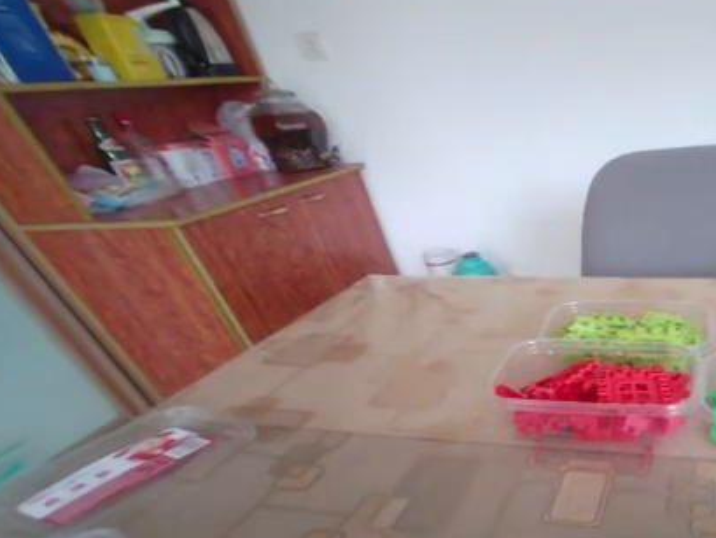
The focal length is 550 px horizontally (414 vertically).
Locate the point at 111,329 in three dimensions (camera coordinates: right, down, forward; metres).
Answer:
(-0.606, 0.229, 1.848)

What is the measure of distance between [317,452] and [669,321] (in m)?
0.340

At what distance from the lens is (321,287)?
5.758 feet

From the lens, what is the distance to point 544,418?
39.1 centimetres

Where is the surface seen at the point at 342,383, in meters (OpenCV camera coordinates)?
(-0.016, 0.149, 0.583)

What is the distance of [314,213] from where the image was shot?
186.1 cm

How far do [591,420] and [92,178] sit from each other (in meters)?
1.618

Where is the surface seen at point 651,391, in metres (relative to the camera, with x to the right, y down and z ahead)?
(0.200, 0.115, 0.350)

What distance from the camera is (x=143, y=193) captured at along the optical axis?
174.0 cm

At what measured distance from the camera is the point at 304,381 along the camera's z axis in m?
0.606

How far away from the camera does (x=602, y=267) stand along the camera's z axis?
3.104 feet

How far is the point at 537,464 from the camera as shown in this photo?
1.230ft

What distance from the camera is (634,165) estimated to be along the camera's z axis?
0.865 meters

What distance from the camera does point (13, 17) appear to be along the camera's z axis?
1.518 m
